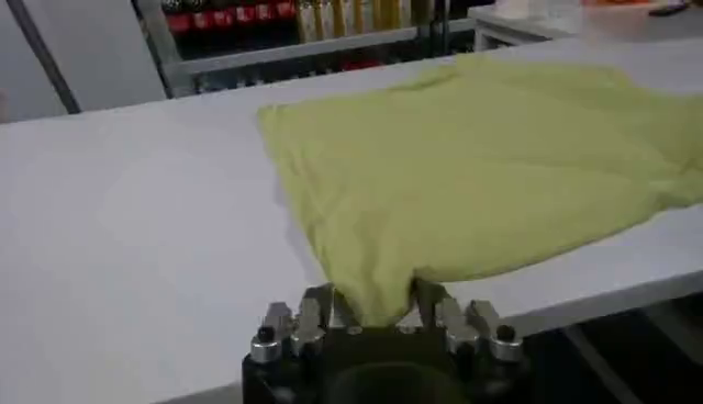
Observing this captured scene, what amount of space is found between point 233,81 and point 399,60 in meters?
0.645

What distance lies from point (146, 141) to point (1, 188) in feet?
0.501

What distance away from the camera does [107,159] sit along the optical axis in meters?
0.429

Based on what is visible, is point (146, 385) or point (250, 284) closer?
point (146, 385)

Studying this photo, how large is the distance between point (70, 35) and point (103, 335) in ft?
6.559

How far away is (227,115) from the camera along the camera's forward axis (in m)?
0.505

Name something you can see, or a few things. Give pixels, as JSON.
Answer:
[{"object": "T-shirt", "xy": [483, 165]}]

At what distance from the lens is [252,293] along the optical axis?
0.248m

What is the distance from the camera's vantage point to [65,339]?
9.07 inches

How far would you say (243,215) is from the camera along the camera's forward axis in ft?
1.042

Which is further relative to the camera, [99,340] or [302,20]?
[302,20]

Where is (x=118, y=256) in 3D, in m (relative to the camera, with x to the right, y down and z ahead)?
(-0.187, 0.040, 0.287)

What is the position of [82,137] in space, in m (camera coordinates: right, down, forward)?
(-0.371, -0.095, 0.495)

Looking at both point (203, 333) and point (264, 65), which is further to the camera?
point (264, 65)

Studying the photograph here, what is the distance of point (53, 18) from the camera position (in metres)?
1.593

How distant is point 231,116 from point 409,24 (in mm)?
1103

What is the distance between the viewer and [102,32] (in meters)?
1.658

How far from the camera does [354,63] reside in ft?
4.596
